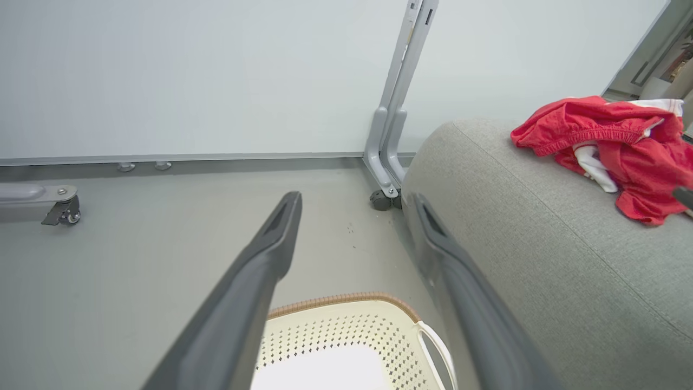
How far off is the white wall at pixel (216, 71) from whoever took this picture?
about 58.1 cm
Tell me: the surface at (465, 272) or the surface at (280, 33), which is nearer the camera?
the surface at (465, 272)
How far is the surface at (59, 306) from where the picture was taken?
about 43.2 cm
